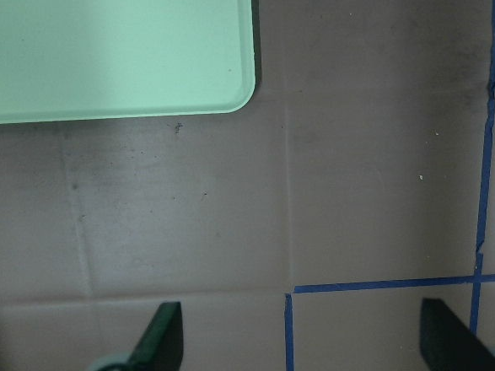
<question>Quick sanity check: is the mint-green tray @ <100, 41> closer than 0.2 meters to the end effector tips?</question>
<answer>No</answer>
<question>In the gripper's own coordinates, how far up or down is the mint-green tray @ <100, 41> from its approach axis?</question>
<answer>Up: 0.165 meters</answer>
